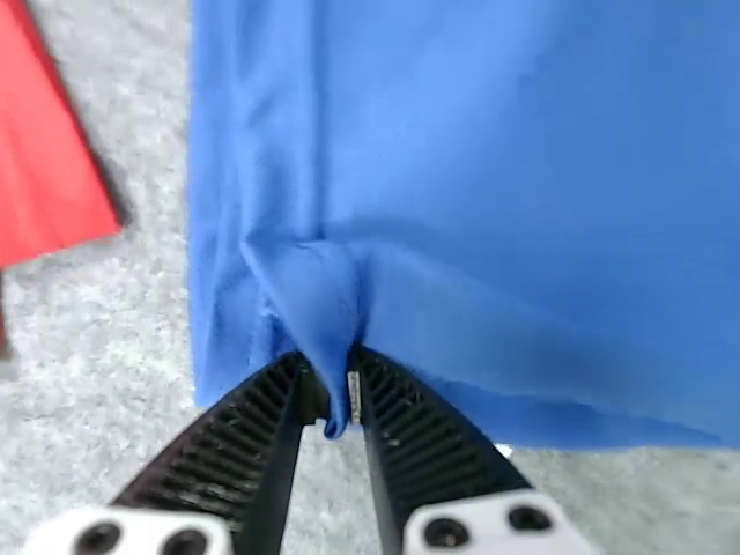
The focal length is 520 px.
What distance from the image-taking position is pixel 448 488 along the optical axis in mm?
83

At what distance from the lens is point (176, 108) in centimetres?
12.1

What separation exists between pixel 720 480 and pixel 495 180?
107mm

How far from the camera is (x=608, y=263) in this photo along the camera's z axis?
0.417ft

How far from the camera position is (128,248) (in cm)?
13.0

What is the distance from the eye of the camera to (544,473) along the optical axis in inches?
5.62

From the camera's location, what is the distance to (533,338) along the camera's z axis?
13.3cm

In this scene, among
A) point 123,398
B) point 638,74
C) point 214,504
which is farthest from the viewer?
point 123,398

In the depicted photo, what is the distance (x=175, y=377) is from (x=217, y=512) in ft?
0.224

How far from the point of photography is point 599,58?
116mm

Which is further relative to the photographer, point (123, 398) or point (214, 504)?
point (123, 398)

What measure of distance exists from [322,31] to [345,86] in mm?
12

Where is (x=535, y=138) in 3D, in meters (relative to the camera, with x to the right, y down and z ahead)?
(0.041, -0.030, 0.120)

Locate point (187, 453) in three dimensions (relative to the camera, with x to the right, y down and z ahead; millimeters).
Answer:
(-29, 31, 90)

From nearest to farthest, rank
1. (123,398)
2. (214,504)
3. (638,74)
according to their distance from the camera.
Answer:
(214,504) → (638,74) → (123,398)

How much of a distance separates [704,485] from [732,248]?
0.069m

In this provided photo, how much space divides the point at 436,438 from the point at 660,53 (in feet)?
0.316

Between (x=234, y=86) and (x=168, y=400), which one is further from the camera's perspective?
(x=168, y=400)

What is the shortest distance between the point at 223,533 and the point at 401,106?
0.091m

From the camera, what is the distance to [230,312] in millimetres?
129

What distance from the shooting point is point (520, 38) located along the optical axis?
0.383ft

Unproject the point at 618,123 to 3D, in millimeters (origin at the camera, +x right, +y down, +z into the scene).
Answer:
(58, -33, 118)
